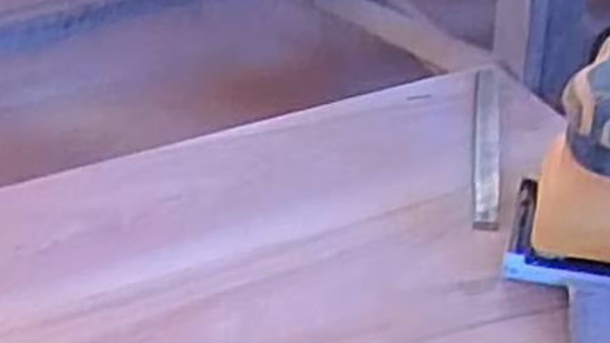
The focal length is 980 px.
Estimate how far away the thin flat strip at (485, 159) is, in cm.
77.1
